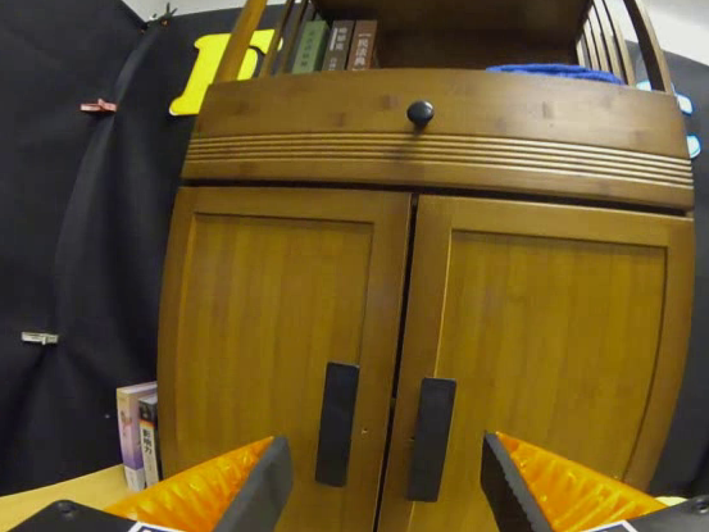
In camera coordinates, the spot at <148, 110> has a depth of 0.963 m.
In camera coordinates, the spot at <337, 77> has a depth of 0.419 m.
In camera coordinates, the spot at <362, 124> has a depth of 0.400 m.
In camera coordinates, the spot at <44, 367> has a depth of 0.784 m.
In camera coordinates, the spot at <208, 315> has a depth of 0.421 m.
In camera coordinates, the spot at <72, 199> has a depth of 0.877 m.
